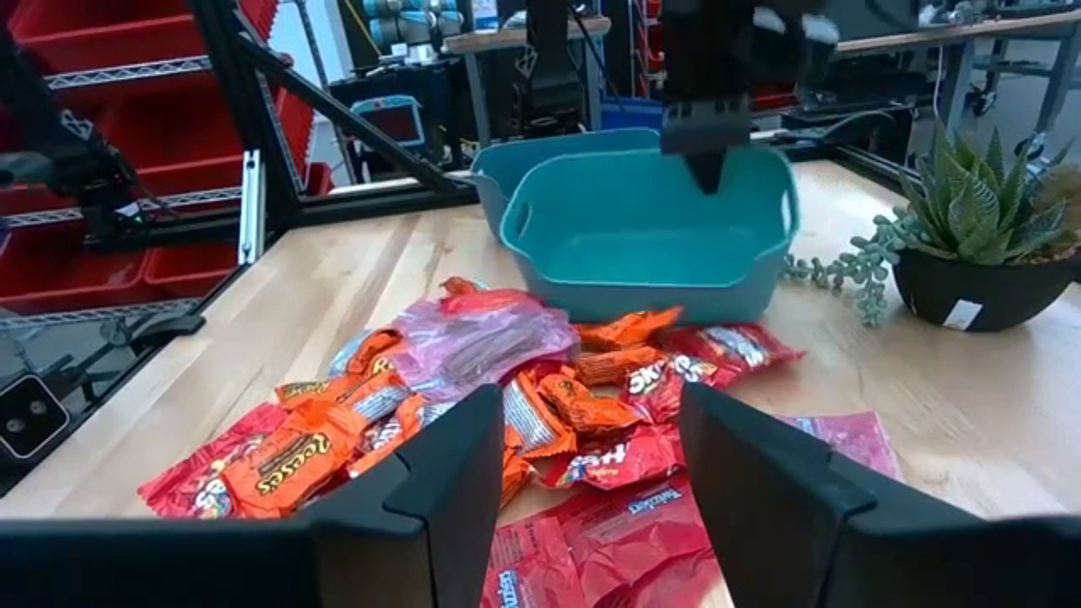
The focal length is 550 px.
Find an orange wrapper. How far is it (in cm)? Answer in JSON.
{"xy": [605, 369], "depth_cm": 32.6}
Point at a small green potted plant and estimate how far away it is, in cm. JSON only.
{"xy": [977, 245], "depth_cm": 31.2}
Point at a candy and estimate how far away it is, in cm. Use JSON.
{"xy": [617, 463], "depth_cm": 26.7}
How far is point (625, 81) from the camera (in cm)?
370.1
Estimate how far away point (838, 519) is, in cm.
5.9
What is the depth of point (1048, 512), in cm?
23.7
